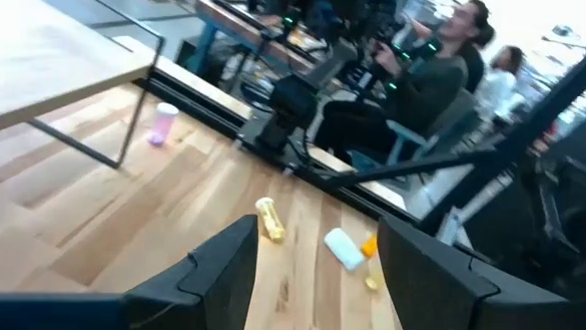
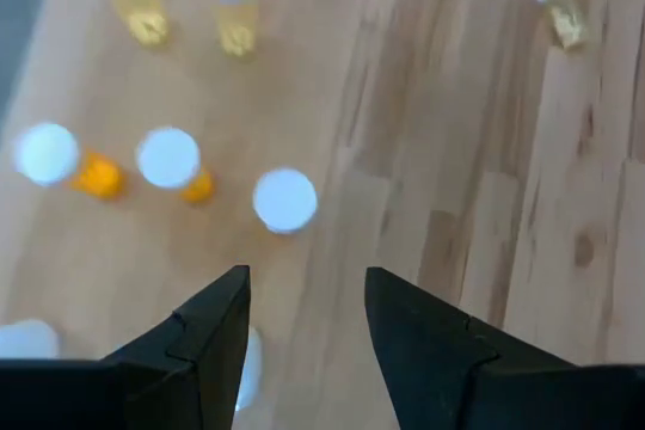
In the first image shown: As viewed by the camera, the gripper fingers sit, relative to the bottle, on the right.
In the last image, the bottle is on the left.
